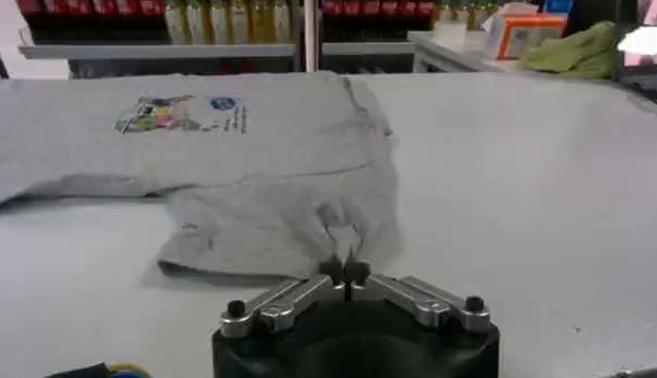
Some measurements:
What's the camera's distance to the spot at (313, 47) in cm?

122.3

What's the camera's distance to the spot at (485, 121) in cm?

43.6

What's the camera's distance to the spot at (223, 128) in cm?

42.0

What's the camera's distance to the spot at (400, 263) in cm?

22.9

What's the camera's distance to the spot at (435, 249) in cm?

24.0

